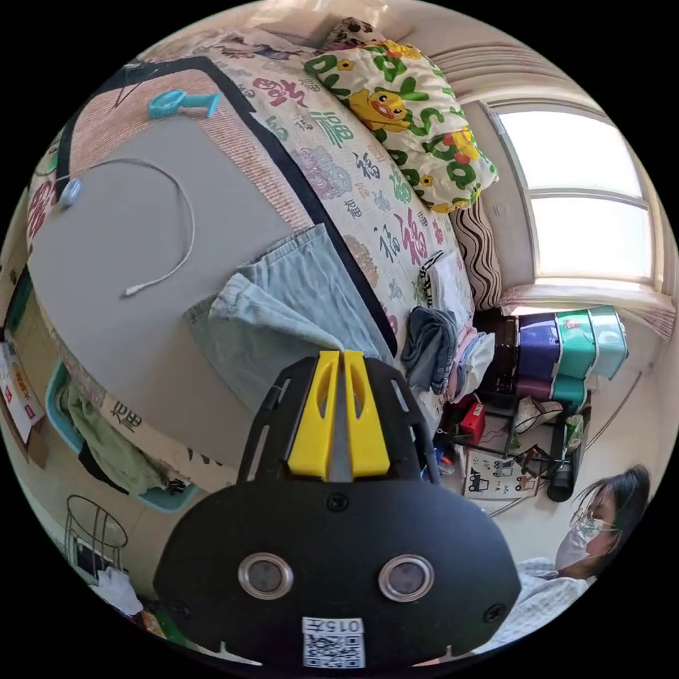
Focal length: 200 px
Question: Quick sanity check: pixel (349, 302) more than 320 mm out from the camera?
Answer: Yes.

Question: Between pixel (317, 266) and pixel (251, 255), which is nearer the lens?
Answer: Pixel (251, 255).

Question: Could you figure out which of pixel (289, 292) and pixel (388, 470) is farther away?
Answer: Pixel (289, 292).

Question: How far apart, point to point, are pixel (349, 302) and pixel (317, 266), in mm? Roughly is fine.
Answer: 123 mm.

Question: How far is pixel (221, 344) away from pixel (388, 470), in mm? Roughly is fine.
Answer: 326 mm.

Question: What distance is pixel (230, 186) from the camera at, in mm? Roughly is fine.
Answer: 282 mm.

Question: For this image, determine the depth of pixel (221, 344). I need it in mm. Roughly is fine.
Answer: 296 mm.

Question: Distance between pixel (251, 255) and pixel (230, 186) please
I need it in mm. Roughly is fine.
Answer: 165 mm.

